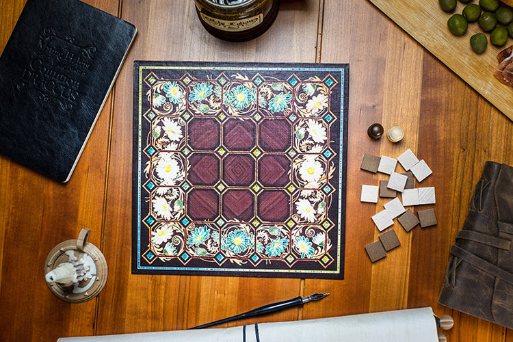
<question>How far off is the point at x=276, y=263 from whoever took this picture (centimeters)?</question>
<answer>That's 51.5 cm.</answer>
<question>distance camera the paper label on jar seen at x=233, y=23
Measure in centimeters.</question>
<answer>Estimated at 46.7 cm.</answer>
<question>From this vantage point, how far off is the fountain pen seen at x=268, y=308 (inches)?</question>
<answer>Somewhere near 20.0 in.</answer>
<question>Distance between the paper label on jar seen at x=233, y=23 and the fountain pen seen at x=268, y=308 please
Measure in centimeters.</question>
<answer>Approximately 32.8 cm.</answer>
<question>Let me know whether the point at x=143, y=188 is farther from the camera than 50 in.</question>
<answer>No.</answer>
